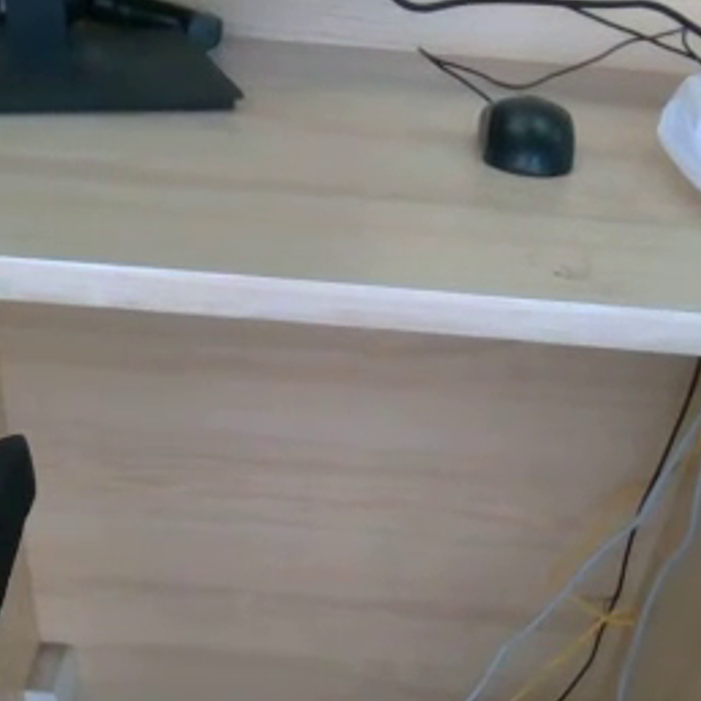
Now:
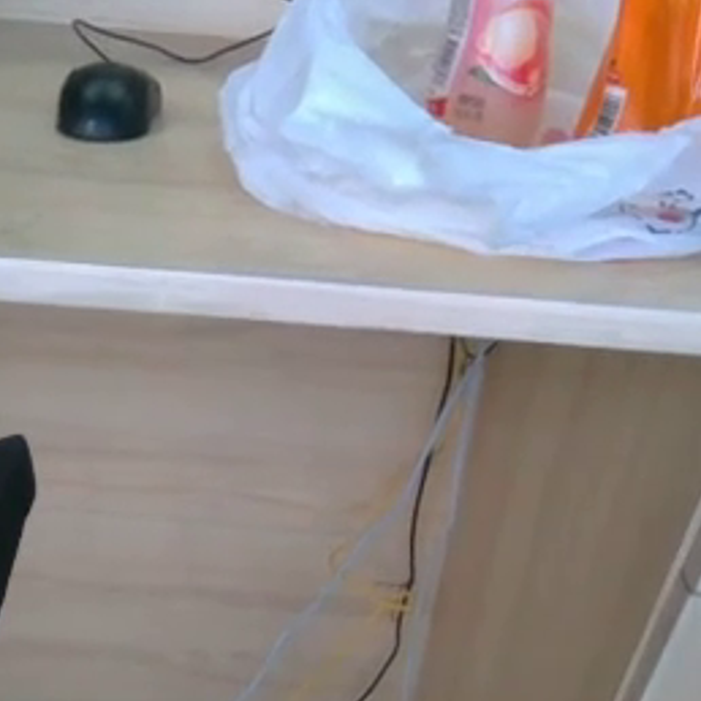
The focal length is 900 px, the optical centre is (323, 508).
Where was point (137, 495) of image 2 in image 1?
[350, 510]
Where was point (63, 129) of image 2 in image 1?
[495, 163]
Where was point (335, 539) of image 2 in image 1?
[544, 553]
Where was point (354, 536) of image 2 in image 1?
[564, 550]
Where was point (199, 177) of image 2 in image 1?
[674, 216]
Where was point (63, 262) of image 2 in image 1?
[667, 311]
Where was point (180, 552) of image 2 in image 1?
[384, 566]
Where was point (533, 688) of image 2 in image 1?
out of view
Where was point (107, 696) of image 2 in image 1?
out of view
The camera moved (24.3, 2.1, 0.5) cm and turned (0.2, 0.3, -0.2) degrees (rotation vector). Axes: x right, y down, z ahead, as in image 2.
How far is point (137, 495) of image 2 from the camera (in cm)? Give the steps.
Same point in image 1: (350, 510)
Lens distortion: small
With the camera's turn undone = (350, 510) rotated by (-0.2, -0.3, 0.2) degrees = (345, 513)
Shift in x = 345 - 137 = 208 px
Pixels from centre = 345 - 323 = 22 px
Depth = (focal length * move right - pixels from centre * move ahead) / shift = (900 * 24.3 - 22 * 0.5) / 208 = (21870 - 11) / 208 = 21859 / 208 = 105.1 cm
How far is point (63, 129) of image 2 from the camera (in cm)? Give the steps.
Same point in image 1: (495, 163)
Lens distortion: small
With the camera's turn undone = (495, 163) rotated by (-0.2, -0.3, 0.2) degrees = (491, 168)
Shift in x = 491 - 63 = 428 px
Pixels from centre = 491 - 323 = 168 px
Depth = (focal length * move right - pixels from centre * move ahead) / shift = (900 * 24.3 - 168 * 0.5) / 428 = (21870 - 84) / 428 = 21786 / 428 = 50.9 cm
